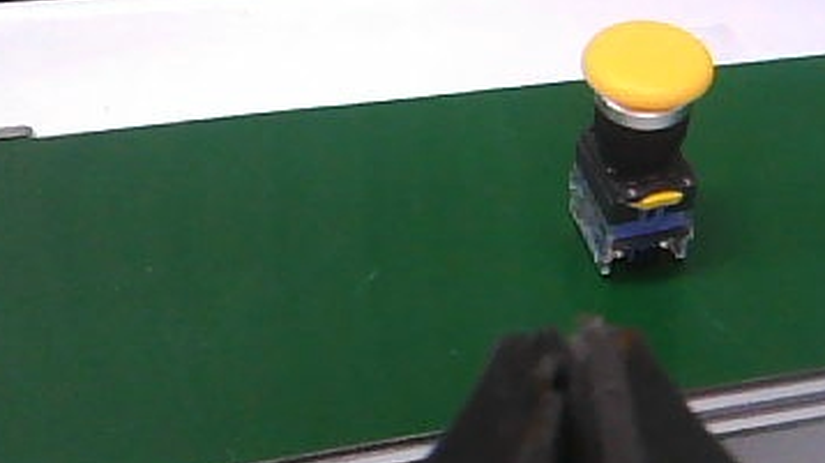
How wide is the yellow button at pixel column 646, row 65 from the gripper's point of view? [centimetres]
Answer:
The real-world width of the yellow button at pixel column 646, row 65 is close to 3.6 centimetres.
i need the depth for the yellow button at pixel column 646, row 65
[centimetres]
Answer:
The camera is separated from the yellow button at pixel column 646, row 65 by 31.2 centimetres.
